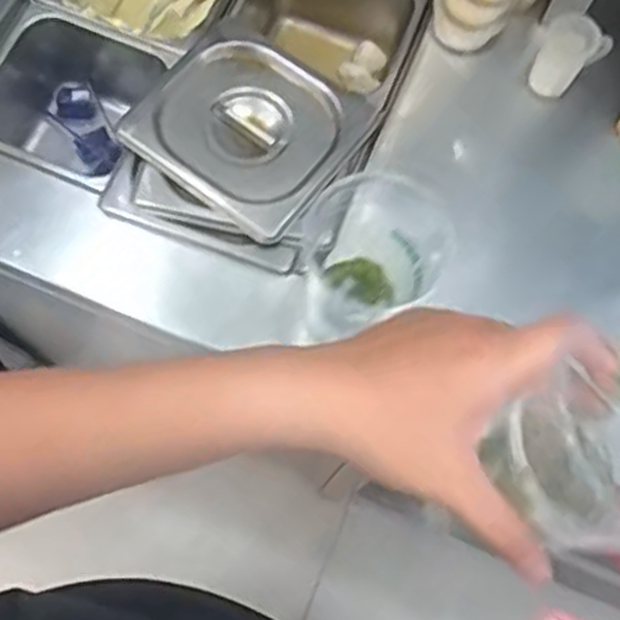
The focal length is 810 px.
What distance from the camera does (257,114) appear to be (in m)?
0.692

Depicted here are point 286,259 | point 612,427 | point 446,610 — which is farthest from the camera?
point 446,610

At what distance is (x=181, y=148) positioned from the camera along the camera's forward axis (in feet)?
2.244

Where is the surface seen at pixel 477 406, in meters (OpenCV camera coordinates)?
(0.067, 0.039, 0.338)

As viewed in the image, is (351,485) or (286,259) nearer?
(286,259)

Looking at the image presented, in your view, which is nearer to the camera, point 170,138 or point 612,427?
point 612,427

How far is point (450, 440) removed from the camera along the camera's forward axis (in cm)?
33.9

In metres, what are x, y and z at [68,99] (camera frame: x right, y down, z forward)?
(-0.244, -0.213, 0.800)

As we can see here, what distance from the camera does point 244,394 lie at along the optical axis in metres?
0.344

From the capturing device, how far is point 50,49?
2.628ft

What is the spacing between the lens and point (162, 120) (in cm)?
68.7

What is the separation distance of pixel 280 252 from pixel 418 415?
13.88 inches

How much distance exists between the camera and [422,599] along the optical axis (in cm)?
132.3

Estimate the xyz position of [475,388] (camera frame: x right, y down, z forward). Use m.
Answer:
(0.067, 0.031, 0.338)

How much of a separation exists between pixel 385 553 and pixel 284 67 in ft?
2.874

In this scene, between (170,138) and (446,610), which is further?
(446,610)

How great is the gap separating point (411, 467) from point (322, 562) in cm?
105.4

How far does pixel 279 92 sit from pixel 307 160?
0.248ft

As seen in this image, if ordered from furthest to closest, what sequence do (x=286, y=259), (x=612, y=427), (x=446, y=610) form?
1. (x=446, y=610)
2. (x=286, y=259)
3. (x=612, y=427)

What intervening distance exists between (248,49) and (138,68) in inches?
8.03

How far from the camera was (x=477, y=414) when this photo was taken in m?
0.338

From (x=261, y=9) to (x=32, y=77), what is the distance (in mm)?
245

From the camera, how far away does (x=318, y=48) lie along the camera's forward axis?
2.827 ft
